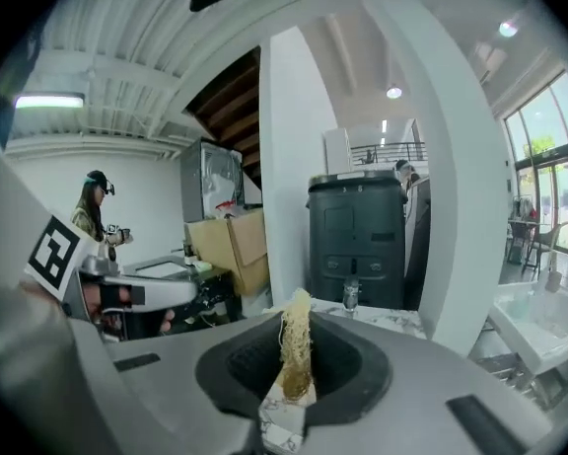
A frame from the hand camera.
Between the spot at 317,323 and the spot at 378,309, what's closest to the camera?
spot at 317,323
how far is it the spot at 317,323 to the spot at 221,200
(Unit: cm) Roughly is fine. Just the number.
162
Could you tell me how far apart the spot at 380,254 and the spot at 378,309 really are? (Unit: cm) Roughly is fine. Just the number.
34
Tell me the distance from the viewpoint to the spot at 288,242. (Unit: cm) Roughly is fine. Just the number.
97
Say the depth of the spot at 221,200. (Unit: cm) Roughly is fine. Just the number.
151
